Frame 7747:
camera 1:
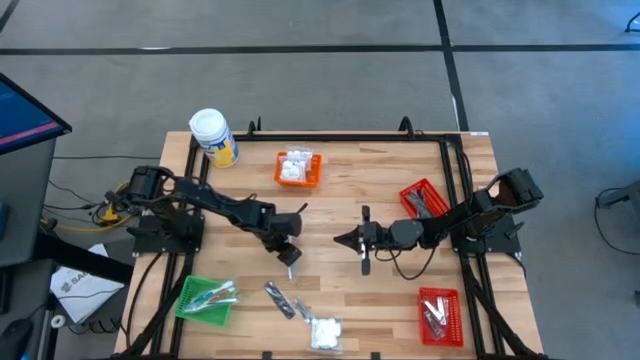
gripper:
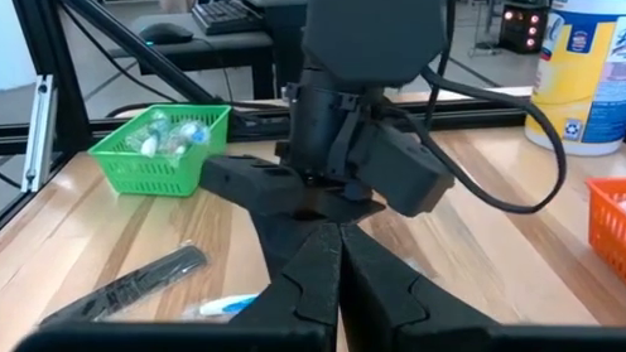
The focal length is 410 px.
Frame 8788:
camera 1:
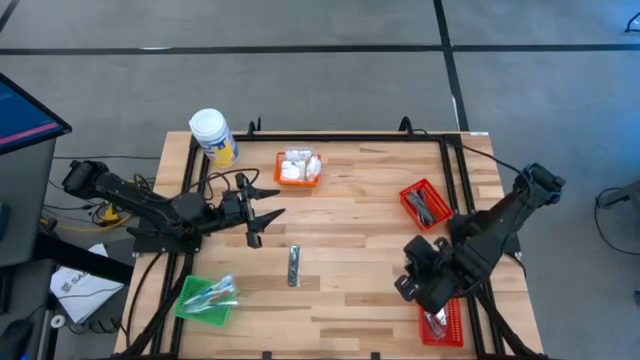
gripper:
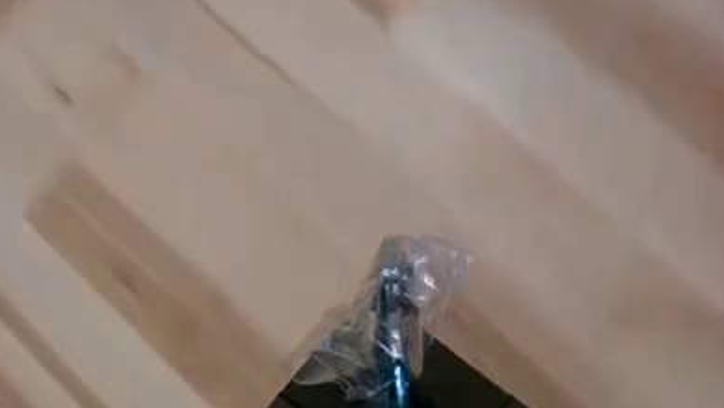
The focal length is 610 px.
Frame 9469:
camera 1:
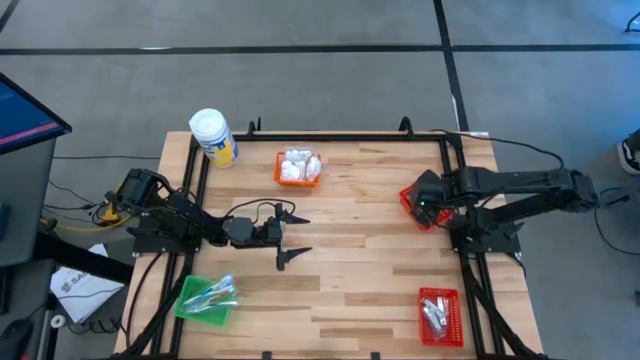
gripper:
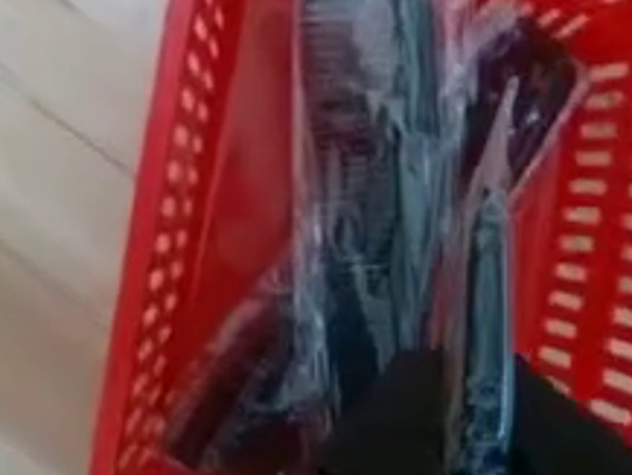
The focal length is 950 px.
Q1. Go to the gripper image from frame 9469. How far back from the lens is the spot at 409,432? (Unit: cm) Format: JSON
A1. {"estimate_cm": 8.1}

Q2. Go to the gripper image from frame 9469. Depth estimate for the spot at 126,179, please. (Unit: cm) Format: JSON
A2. {"estimate_cm": 21.9}

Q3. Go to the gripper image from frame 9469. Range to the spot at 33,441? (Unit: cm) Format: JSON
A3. {"estimate_cm": 22.0}

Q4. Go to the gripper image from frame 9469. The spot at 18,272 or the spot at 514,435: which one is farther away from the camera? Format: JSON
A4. {"estimate": "spot at 18,272"}

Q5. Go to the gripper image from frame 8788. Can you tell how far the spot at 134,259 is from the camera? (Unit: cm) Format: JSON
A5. {"estimate_cm": 27.0}

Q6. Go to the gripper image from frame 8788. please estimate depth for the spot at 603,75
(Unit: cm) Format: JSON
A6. {"estimate_cm": 26.5}

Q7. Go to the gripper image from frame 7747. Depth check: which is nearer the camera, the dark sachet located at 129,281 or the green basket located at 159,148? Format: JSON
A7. {"estimate": "dark sachet"}

